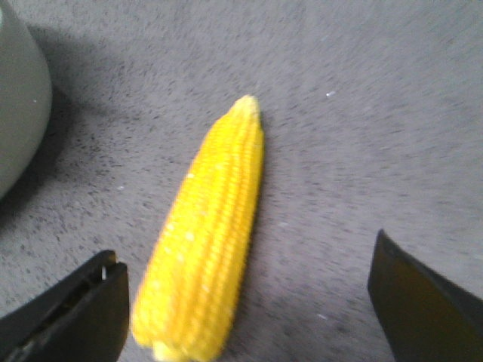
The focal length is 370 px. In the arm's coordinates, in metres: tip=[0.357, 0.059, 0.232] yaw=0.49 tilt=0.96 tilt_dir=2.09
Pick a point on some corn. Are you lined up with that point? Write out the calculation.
Corn: pixel (183, 313)
Going straight down, the gripper lands at: (260, 345)
Error right in the image ≈ -0.035 m
Error up in the image ≈ 0.007 m
Image right, in the arm's axes = (cos(yaw), sin(yaw)) = (cos(0.49), sin(0.49)) = (0.882, 0.471)
Image up, in the arm's axes = (-sin(yaw), cos(yaw)) = (-0.471, 0.882)
Move = error right × image right + error up × image up = -0.035 × (0.882, 0.471) + 0.007 × (-0.471, 0.882) = (-0.034, -0.010) m
Target = tip + move = (0.357, 0.059) + (-0.034, -0.010) = (0.323, 0.049) m
Distance to move = √((-0.034)² + (-0.010)²) = 0.035 m
Lined up (within 0.02 m)? 0.035 ≥ 0.02, so no
